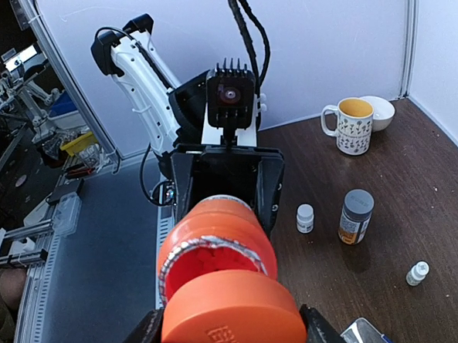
To have a horizontal scan of the image reach the small white bottle at column 416, row 275 before the orange cap at column 233, row 319, should it begin at the left or right edge? Answer in JSON.
=> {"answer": "right"}
If the orange cap at column 233, row 319 were moved to exactly where the small white bottle at column 416, row 275 is, would it look smaller in the photo? Answer in JSON.
=> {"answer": "yes"}
If a robot sorting these two by position mixed up its rule and ordered them right-to-left instead of left-to-right, which comes first, the small white bottle at column 416, row 275 or the orange cap at column 233, row 319? Answer in JSON.
=> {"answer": "the small white bottle"}
